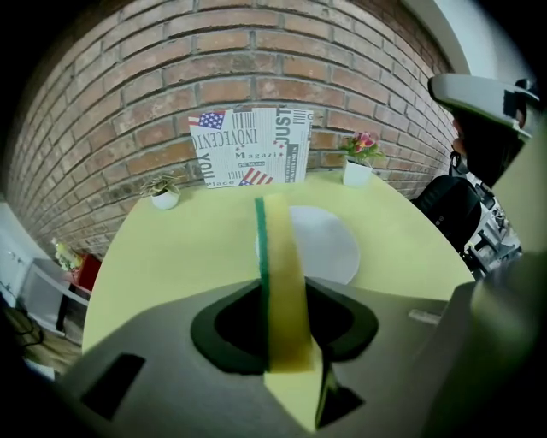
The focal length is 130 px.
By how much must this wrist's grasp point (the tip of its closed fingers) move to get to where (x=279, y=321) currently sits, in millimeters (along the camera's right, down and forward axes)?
(-6, 28, -25)

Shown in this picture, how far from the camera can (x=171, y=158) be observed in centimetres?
25.2

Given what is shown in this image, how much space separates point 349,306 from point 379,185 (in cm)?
43.0

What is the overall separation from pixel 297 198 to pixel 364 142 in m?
0.21

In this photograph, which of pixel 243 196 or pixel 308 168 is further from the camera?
pixel 308 168

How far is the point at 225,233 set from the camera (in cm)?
20.7

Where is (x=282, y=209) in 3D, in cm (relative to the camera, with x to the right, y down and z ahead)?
(0.6, -0.9, 12.9)

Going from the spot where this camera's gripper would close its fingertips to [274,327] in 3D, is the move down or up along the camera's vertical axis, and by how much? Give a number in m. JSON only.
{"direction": "down", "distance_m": 0.032}

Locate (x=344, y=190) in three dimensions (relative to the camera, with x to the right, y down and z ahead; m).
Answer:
(0.177, -0.071, 0.309)

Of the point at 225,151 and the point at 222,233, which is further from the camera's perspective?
the point at 225,151

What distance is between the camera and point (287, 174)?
0.31m

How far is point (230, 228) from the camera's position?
215 mm

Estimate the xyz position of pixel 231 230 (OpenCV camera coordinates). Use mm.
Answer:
(-78, 22, 213)

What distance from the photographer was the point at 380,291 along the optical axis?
135 millimetres

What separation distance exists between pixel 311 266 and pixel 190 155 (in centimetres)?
35.4

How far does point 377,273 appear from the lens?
0.15 m

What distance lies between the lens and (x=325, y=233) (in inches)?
8.04

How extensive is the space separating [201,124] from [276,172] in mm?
193

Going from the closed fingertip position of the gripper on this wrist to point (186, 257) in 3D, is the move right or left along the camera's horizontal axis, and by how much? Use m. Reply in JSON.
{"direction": "left", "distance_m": 0.148}

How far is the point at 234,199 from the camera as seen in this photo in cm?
27.2

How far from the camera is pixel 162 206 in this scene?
0.23m

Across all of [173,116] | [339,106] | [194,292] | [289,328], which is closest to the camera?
[289,328]

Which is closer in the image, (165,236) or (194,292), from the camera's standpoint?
(194,292)

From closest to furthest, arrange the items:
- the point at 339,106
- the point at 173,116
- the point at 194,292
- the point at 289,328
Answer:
1. the point at 289,328
2. the point at 194,292
3. the point at 173,116
4. the point at 339,106

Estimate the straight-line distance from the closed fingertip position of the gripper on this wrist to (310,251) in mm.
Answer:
87

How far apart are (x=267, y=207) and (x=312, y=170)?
31.0 centimetres
